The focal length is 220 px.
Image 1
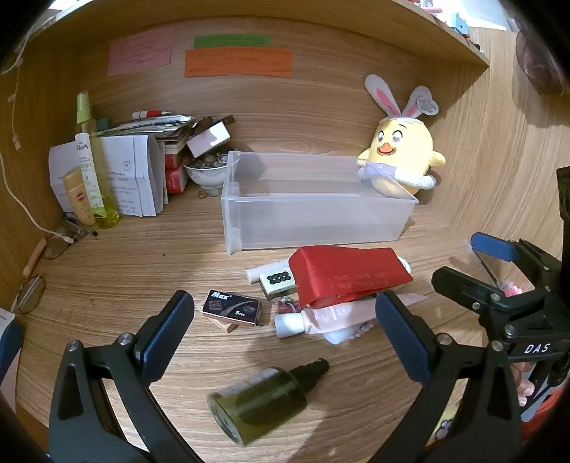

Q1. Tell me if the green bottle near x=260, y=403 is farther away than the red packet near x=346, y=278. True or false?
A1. false

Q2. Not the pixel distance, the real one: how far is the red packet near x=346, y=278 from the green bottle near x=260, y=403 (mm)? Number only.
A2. 129

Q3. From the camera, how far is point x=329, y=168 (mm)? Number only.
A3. 384

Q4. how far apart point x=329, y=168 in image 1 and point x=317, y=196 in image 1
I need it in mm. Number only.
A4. 174

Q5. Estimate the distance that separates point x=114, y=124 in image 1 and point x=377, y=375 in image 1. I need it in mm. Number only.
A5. 589

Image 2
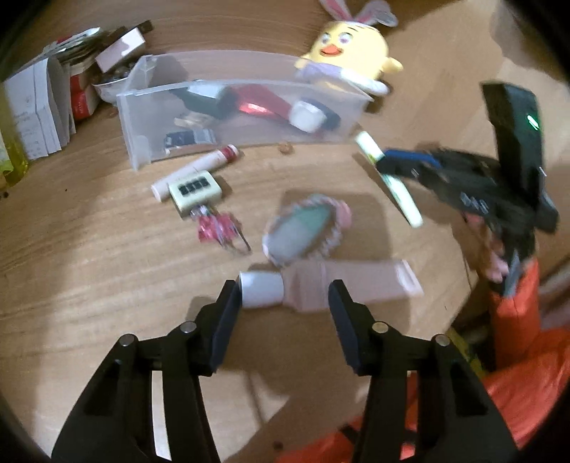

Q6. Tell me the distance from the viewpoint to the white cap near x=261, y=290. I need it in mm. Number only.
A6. 121

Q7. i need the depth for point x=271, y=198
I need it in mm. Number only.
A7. 181

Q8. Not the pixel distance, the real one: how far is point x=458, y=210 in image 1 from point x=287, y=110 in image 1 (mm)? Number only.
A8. 412

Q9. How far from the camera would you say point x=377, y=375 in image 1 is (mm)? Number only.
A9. 148

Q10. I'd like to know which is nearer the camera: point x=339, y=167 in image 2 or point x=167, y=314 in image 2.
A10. point x=167, y=314 in image 2

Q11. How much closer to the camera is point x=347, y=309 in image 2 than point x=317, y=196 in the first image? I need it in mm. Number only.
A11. 146

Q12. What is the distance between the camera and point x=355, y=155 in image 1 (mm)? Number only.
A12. 493

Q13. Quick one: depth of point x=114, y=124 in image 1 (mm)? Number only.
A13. 317

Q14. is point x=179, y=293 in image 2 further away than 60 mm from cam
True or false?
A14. true

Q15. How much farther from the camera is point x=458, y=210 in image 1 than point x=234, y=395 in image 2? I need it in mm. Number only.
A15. 253

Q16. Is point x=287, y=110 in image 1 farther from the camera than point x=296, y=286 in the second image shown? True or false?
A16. true

